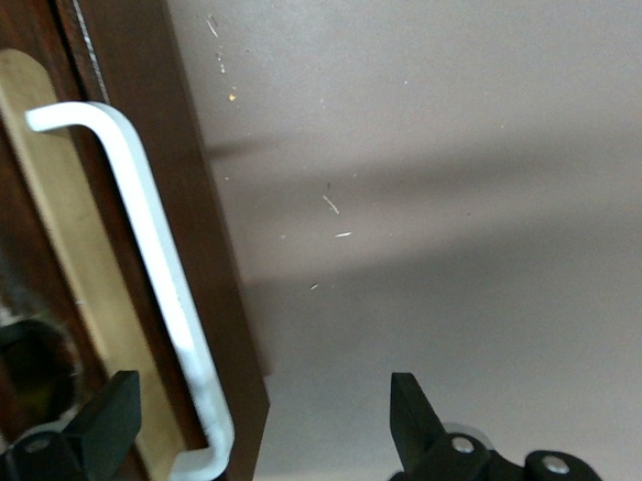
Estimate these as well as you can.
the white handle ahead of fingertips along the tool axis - 1.8 cm
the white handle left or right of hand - left
